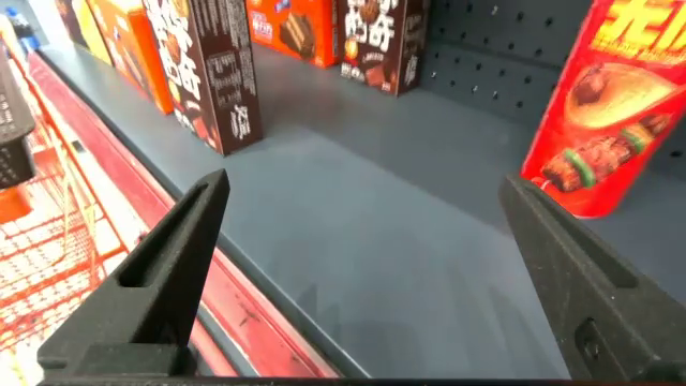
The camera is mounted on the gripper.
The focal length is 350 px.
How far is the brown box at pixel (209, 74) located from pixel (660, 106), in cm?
around 29.2 cm
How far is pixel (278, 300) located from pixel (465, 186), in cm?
around 16.0 cm
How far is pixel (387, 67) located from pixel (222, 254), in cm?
around 27.9 cm
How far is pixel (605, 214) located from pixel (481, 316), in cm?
around 14.1 cm
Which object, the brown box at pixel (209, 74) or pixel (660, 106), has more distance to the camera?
the brown box at pixel (209, 74)
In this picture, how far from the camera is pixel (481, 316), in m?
around 0.181 m
